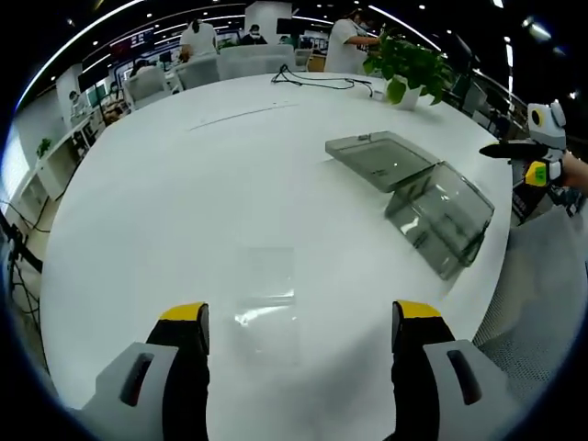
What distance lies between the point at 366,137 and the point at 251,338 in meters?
0.310

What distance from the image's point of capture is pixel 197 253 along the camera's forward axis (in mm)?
170

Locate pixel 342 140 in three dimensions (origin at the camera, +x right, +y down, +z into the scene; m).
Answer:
(0.063, -0.115, 0.262)

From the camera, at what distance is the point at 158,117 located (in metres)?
0.439

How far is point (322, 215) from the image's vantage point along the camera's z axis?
0.684 feet

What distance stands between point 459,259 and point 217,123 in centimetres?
49.5

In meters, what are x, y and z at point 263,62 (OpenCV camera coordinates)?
(-0.204, -0.901, 0.827)

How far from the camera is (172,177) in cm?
24.1

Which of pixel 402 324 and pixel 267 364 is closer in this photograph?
pixel 402 324

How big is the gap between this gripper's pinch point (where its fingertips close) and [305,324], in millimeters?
33

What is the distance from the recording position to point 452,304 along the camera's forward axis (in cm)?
14.1

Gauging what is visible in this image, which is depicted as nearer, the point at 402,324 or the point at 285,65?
the point at 402,324

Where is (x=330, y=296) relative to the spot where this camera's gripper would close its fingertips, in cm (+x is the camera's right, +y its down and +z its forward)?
(2.3, 0.7, 3.7)

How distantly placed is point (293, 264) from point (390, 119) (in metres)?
0.493

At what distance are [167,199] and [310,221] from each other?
0.617 ft

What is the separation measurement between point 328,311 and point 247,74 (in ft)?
3.818

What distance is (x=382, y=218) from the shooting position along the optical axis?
21.1cm

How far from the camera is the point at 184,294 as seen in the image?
14.2 cm

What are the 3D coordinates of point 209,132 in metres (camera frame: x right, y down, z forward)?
(-0.180, -0.173, 0.331)

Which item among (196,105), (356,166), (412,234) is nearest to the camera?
(412,234)

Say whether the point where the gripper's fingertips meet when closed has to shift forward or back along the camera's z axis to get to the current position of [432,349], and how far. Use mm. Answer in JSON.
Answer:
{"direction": "back", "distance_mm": 61}

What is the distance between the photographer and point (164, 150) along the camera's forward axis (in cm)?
29.5

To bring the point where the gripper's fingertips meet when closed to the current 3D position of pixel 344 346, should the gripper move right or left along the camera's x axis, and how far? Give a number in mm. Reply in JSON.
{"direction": "right", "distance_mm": 32}

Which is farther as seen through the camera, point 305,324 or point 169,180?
point 169,180

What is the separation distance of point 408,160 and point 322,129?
17.7 centimetres

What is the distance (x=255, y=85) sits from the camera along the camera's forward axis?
609mm

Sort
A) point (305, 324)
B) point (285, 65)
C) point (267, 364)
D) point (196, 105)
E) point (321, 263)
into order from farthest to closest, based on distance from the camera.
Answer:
point (285, 65), point (196, 105), point (321, 263), point (305, 324), point (267, 364)
